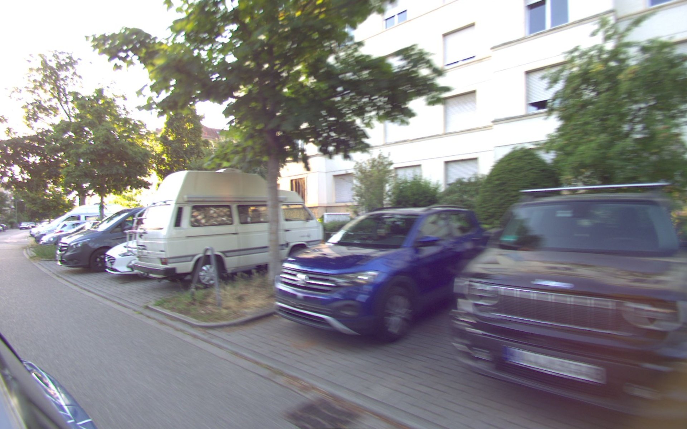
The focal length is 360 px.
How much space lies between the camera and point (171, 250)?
22.4 ft

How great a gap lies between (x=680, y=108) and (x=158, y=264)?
42.9 ft

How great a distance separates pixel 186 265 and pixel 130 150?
10.6 meters

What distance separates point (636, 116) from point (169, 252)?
38.6 feet

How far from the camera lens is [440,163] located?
56.5ft

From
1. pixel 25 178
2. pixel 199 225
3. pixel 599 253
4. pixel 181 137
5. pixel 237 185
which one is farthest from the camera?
pixel 181 137

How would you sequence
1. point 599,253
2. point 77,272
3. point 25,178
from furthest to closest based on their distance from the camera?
point 25,178, point 77,272, point 599,253

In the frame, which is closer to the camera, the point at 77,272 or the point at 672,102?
the point at 672,102

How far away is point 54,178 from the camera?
22.8m

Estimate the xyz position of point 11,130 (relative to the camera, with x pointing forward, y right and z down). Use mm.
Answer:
(22653, -20728, -5118)

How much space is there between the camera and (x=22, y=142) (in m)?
20.4

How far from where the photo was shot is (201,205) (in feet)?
24.4

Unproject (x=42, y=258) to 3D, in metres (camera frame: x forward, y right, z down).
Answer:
(13.96, -11.57, 1.72)

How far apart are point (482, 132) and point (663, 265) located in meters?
14.5

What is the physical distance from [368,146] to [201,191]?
3.63m

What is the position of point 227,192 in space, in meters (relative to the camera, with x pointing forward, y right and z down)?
(7.98, -2.47, -0.44)

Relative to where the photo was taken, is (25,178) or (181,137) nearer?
(25,178)

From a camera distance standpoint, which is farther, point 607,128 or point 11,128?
point 11,128

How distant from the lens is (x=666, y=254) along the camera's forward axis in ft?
8.92

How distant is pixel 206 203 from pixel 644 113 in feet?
38.4

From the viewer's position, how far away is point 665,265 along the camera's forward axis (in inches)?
97.6

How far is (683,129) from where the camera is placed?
8.37m

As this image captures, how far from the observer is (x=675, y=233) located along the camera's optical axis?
9.82ft
